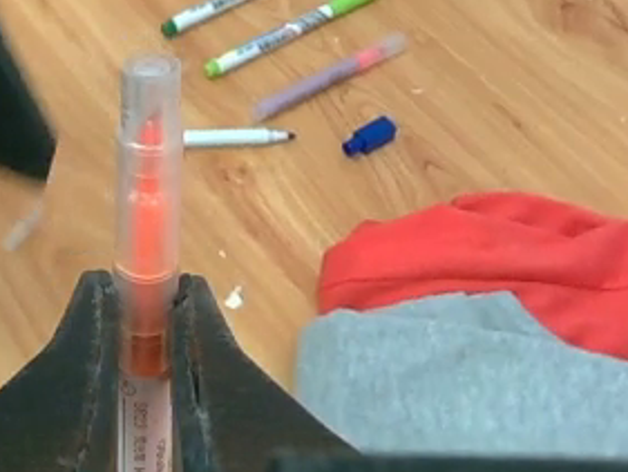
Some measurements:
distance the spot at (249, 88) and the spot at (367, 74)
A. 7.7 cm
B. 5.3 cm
A
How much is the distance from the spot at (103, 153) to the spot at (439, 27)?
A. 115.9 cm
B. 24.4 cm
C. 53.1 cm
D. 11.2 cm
B
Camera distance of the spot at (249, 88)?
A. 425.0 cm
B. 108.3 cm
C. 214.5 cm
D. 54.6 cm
D
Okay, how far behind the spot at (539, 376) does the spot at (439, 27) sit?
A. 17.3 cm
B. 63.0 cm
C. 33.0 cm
A
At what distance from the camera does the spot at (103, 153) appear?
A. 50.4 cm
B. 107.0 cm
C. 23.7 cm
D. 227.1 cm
A
